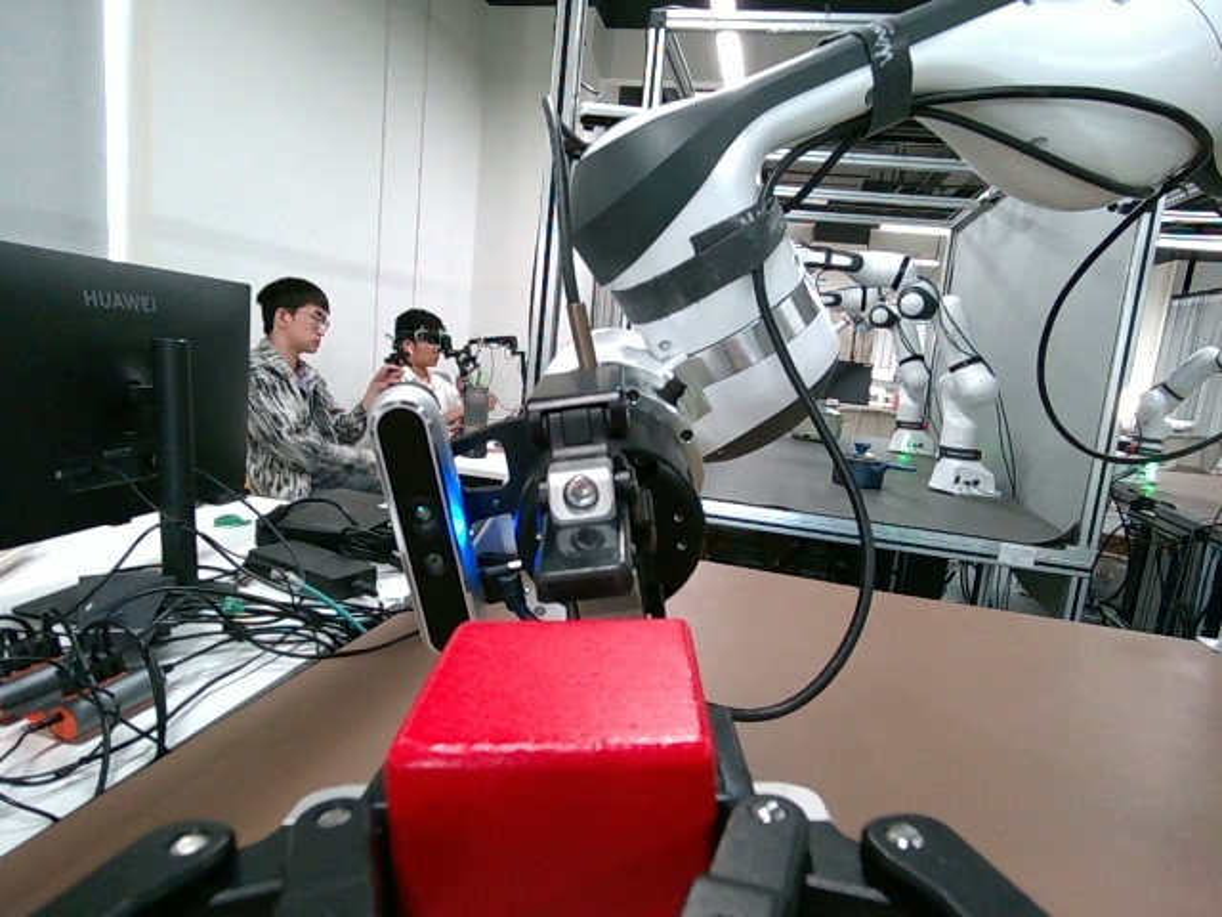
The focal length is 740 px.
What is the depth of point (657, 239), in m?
0.36
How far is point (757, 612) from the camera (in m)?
1.14
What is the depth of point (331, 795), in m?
0.12
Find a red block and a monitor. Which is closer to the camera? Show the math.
Red block: pixel (554, 759), depth ≈ 10.7 cm
Monitor: pixel (90, 325), depth ≈ 83.8 cm
Depths: 10.7 < 83.8
Closer: red block
